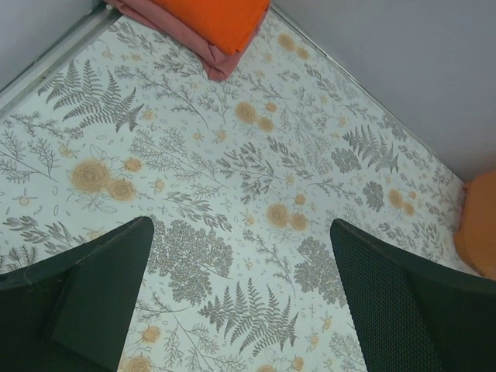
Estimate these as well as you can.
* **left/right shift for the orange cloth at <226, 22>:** 2.5 cm to the left
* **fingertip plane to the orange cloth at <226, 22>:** 42.2 cm
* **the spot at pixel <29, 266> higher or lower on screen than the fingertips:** lower
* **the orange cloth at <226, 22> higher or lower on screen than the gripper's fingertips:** higher
